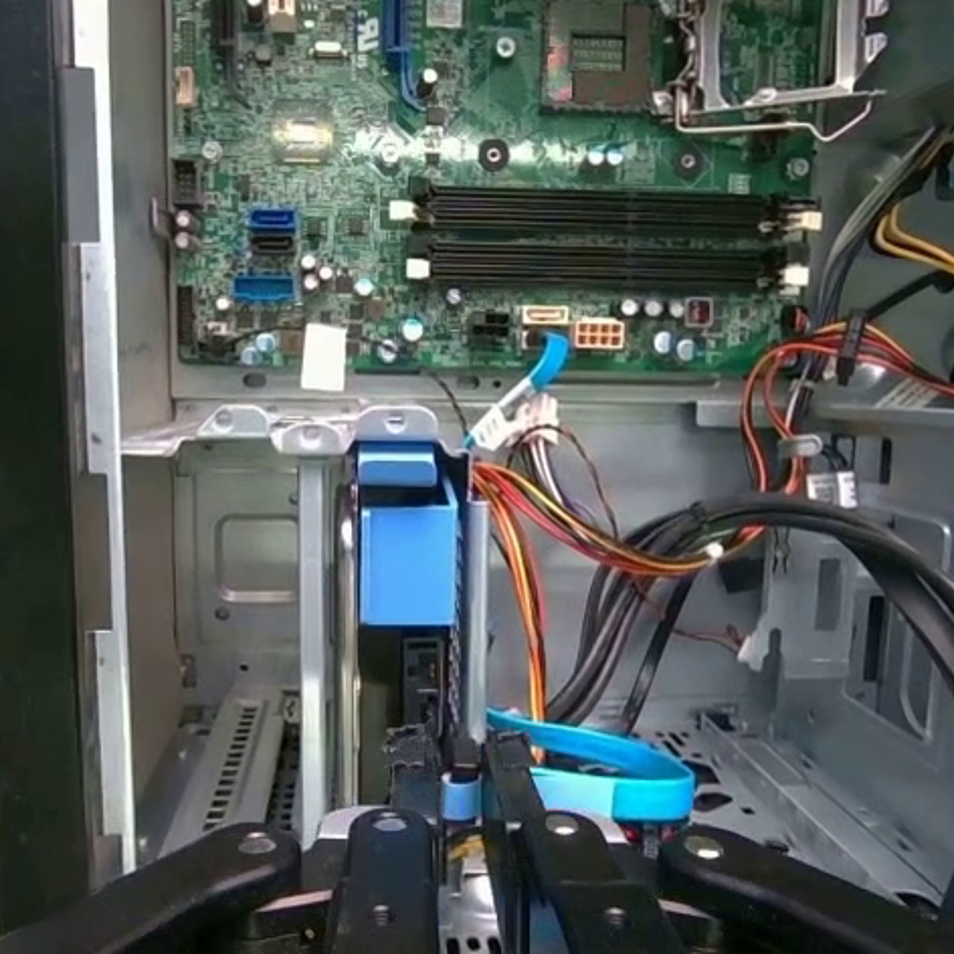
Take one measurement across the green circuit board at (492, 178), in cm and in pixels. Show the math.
Actual size ≈ 24.3 cm
Edge pixels: (174, 178), (809, 178)
Size in the image = 809 − 174 = 635 px
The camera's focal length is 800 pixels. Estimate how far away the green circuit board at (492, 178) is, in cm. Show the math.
Depth = focal length × actual size ÷ size in the image = 800 × 24.3 ÷ 635 = 30.6 cm
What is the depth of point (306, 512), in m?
0.177
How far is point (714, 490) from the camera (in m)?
0.333
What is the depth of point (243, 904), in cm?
9.8
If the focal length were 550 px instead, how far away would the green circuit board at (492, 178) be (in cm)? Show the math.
Depth = focal length × actual size ÷ size in the image = 550 × 24.3 ÷ 635 = 21.0 cm
